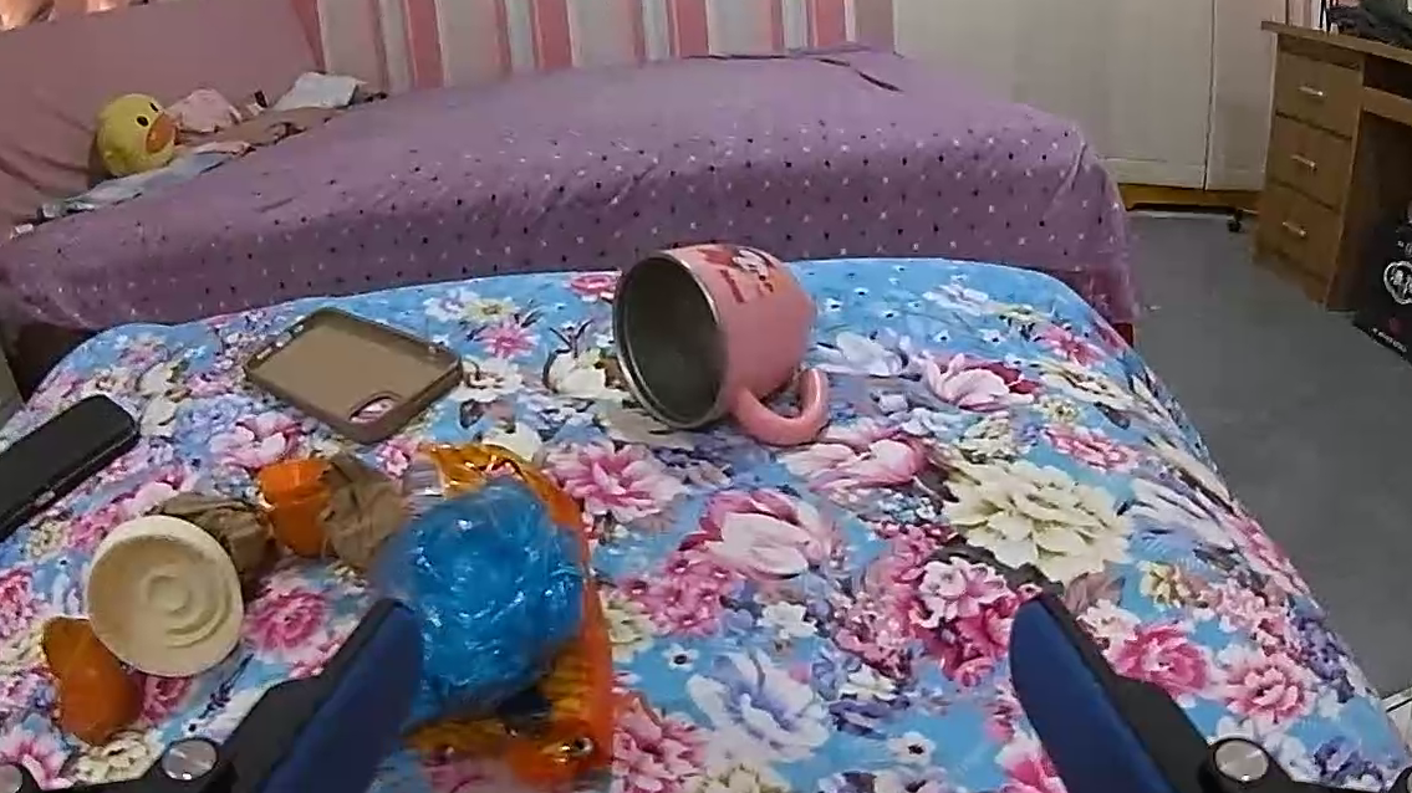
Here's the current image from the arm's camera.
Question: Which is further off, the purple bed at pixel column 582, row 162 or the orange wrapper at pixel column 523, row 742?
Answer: the purple bed

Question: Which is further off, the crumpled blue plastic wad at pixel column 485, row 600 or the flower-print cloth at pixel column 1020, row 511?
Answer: the flower-print cloth

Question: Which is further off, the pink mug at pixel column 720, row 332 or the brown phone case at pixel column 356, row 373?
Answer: the brown phone case

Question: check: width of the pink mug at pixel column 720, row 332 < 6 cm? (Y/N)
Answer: N

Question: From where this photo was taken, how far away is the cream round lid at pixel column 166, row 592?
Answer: 21.0 cm

